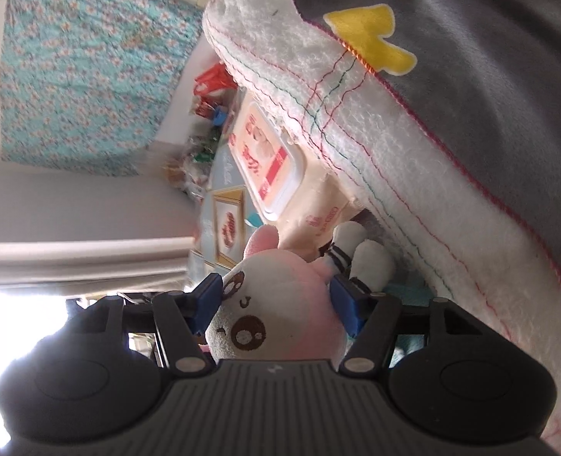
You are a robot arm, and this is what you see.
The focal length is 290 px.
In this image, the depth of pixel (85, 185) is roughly 1.76 m.
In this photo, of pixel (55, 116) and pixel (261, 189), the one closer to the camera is pixel (261, 189).
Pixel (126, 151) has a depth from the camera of 1.77 m.
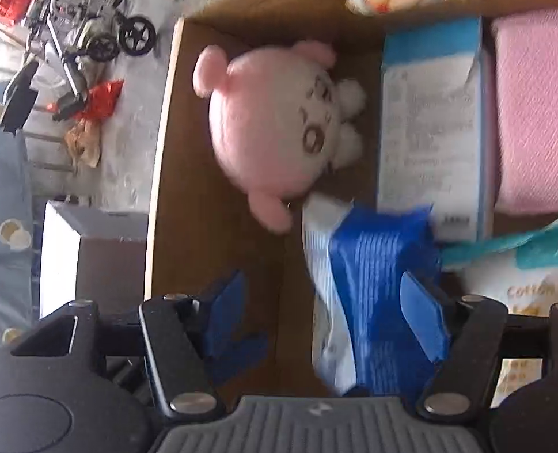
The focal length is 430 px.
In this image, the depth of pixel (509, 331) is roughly 0.08 m.
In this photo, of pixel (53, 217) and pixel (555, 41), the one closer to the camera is pixel (555, 41).
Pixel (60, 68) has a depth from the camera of 1.77 m.
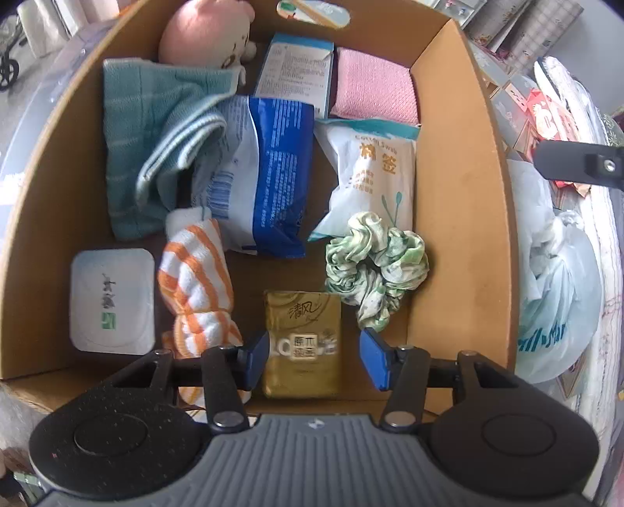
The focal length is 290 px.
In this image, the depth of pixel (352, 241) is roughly 0.19 m.
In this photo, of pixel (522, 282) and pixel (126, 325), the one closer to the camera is pixel (126, 325).
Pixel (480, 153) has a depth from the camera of 0.18 m.
